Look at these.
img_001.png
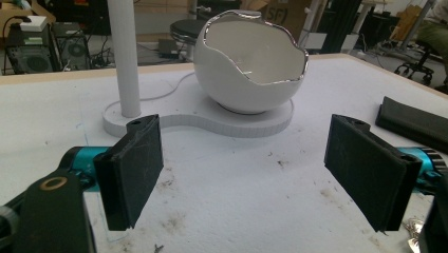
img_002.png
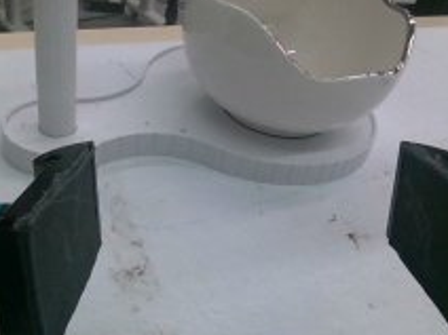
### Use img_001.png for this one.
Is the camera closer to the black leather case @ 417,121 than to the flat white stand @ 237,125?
Nope.

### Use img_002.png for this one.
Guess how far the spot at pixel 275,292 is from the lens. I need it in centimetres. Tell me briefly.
It's roughly 21.0cm from the lens.

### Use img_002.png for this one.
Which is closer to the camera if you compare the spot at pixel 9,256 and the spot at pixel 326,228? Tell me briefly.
The closer one is the spot at pixel 9,256.

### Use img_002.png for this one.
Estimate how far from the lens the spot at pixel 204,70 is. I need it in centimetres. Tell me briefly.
Estimated at 26.3cm.

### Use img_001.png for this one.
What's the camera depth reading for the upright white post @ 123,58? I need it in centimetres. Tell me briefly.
The upright white post @ 123,58 sits about 21.4cm away.

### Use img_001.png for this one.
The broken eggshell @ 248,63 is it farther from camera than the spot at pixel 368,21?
Nope.

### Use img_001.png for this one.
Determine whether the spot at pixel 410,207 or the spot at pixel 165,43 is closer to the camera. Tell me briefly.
The spot at pixel 410,207.

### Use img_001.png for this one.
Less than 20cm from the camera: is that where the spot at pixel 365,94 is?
Nope.

